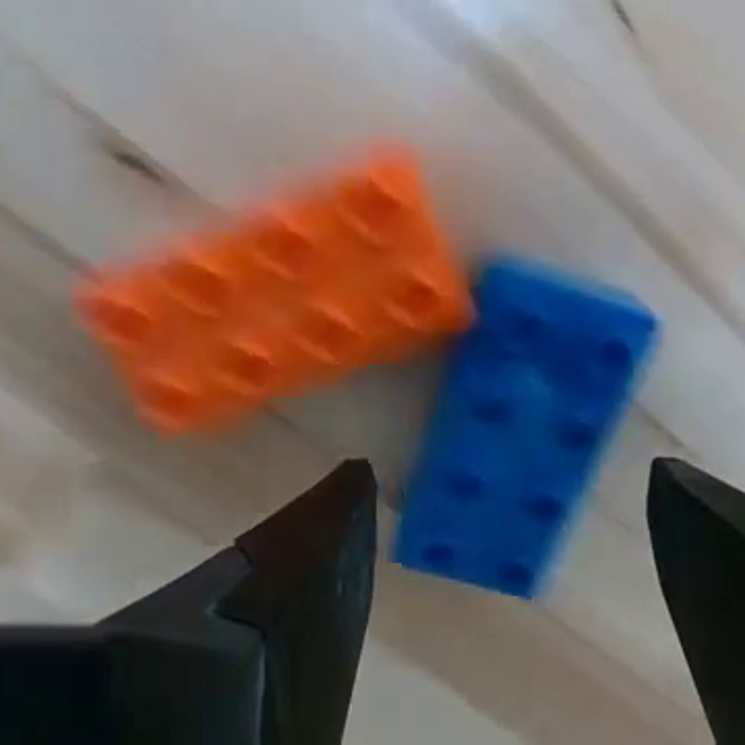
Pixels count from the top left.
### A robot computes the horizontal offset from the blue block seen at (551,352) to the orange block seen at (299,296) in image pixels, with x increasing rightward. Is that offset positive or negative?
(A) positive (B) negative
B

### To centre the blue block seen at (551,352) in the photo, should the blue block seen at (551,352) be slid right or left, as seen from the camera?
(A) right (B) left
B

